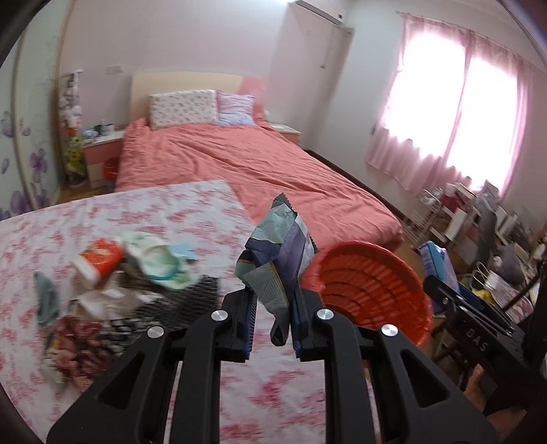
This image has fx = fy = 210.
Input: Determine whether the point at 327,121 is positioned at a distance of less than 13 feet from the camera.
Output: Yes.
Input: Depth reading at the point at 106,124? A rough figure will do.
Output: The image puts the point at 106,124 at a depth of 5 feet.
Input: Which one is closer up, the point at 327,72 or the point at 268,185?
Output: Between the point at 327,72 and the point at 268,185, the one that comes first in depth is the point at 268,185.
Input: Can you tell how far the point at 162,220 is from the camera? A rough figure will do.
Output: From the viewpoint of this photo, the point at 162,220 is 1 foot away.
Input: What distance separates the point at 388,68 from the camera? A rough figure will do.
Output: Measured from the camera, the point at 388,68 is 6 feet away.
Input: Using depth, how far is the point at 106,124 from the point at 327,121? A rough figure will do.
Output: Between the point at 106,124 and the point at 327,121, the distance is 9 feet.
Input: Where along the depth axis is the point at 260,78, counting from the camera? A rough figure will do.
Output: Along the camera's viewing axis, the point at 260,78 is 7 feet out.
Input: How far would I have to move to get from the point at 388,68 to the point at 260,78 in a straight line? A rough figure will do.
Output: The Euclidean distance from the point at 388,68 to the point at 260,78 measures 5 feet.
